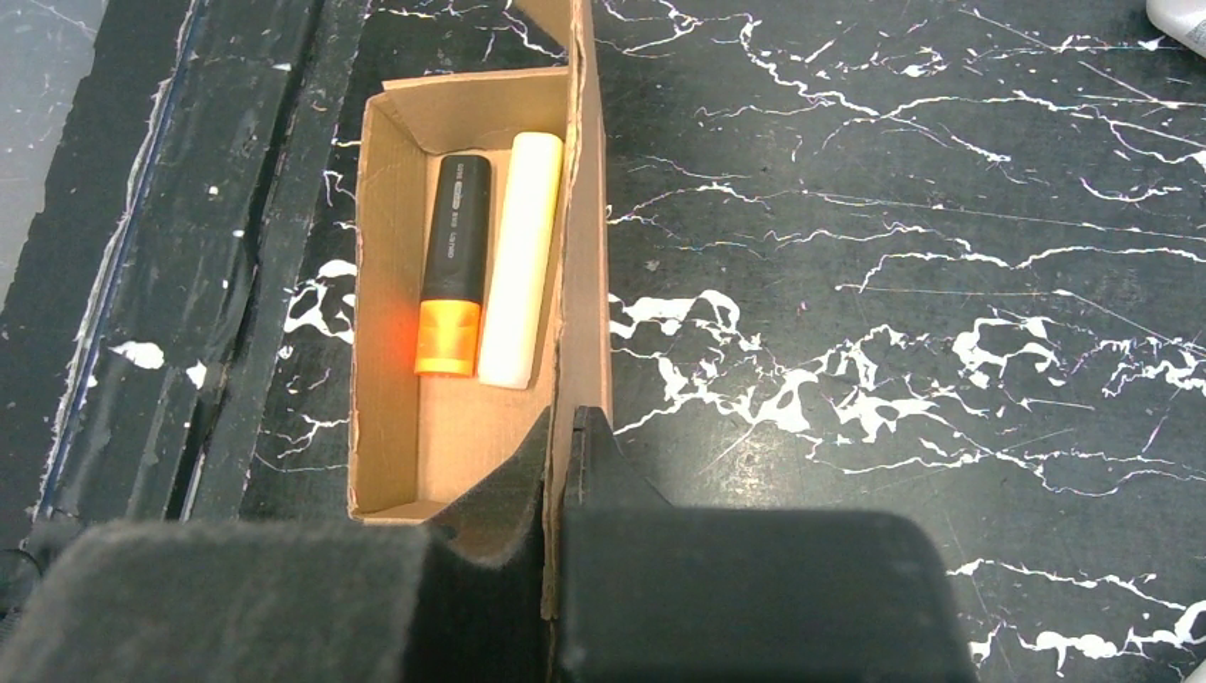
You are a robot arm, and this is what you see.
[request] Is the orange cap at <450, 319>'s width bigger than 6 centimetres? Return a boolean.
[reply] False
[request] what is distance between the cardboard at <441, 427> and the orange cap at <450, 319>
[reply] Roughly 49 millimetres
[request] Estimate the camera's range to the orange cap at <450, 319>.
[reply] Roughly 272 millimetres
